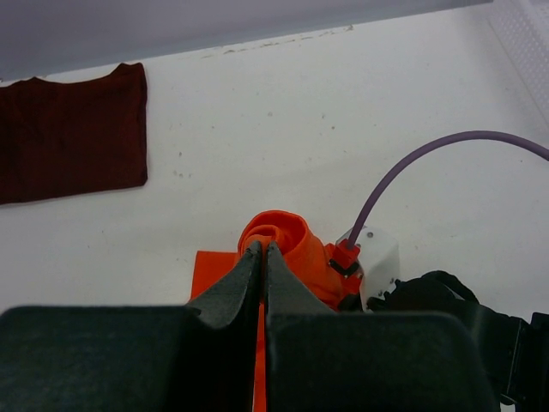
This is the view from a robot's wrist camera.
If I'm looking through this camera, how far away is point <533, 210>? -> The camera is 519mm from point <533, 210>.
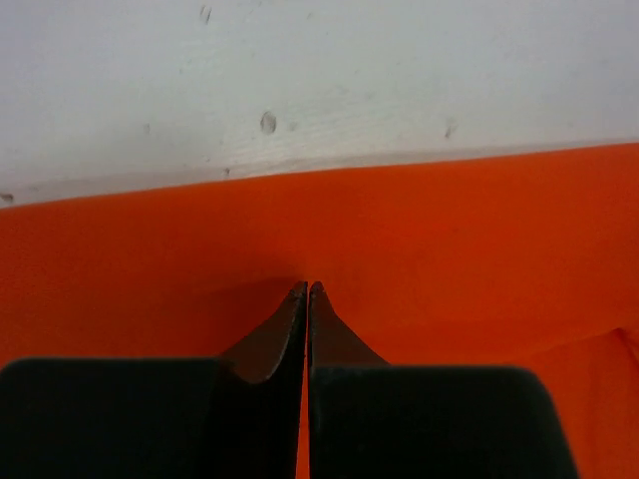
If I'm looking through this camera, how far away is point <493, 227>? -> The camera is 197mm from point <493, 227>.
